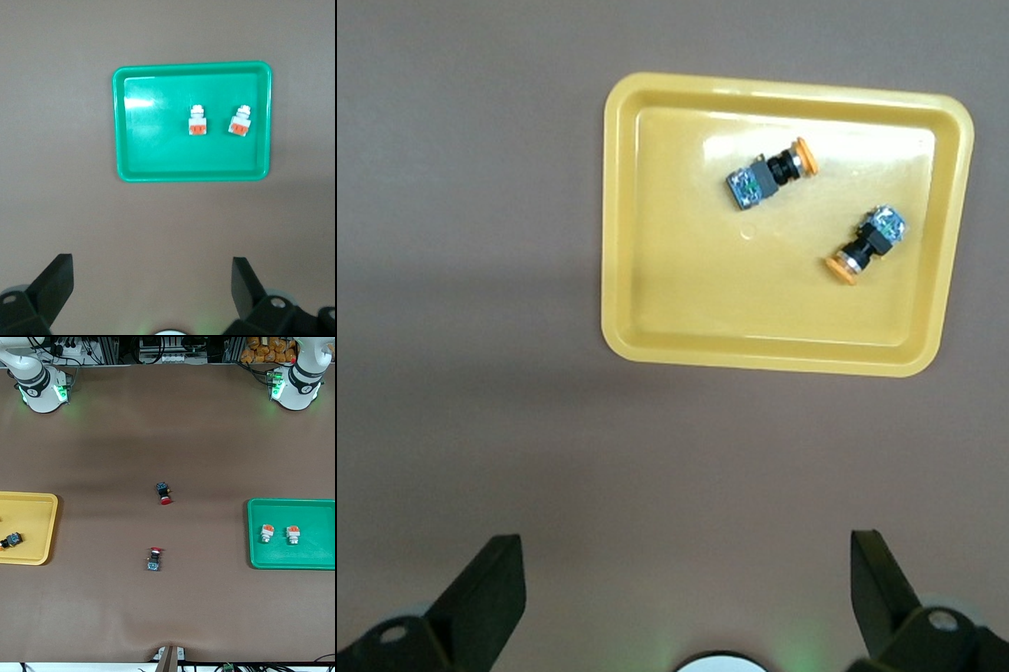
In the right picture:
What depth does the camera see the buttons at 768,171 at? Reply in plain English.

Close to 0.501 meters.

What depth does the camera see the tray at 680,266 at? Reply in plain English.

Close to 0.556 meters.

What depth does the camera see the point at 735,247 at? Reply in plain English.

Close to 0.546 meters.

